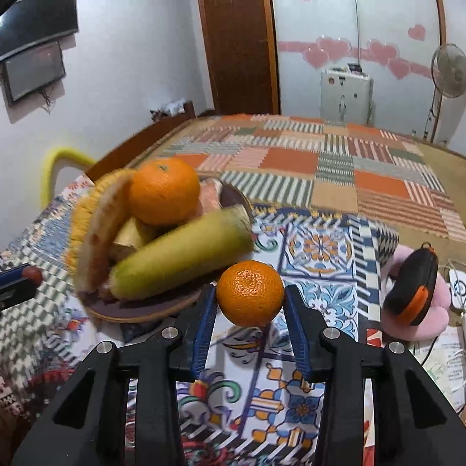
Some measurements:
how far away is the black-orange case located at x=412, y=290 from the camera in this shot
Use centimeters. Looks like 22.3 centimeters.
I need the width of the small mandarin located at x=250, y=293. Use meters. Maybe 0.035 meters.
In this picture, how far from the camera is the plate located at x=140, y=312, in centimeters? Roughly 14.0 centimeters from the viewpoint.
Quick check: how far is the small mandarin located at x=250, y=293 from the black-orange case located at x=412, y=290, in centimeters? 24.7 centimeters or so.
